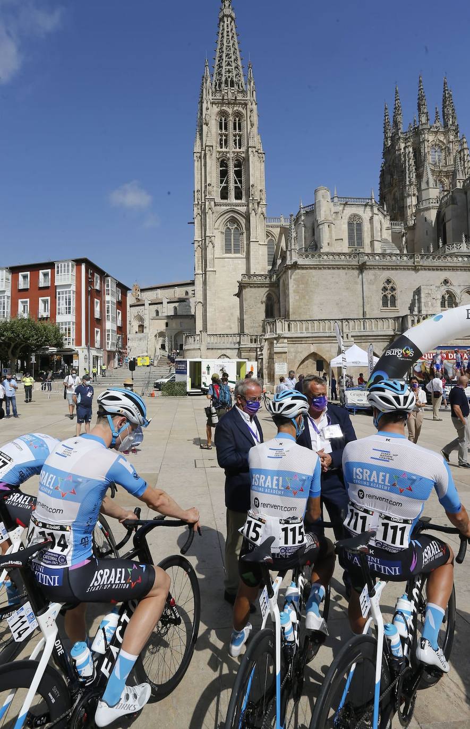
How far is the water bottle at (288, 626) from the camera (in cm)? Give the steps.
Opposite edges: (284, 611), (290, 643)
True size ≈ 17.9 cm
Size in the image = √((290 − 284)² + (643 − 611)²) = 33 px
Focal length ≈ 400 px
Distance from the camera = focal length × true size ÷ size in the image = 400 × 17.9 ÷ 33 = 217.0 cm
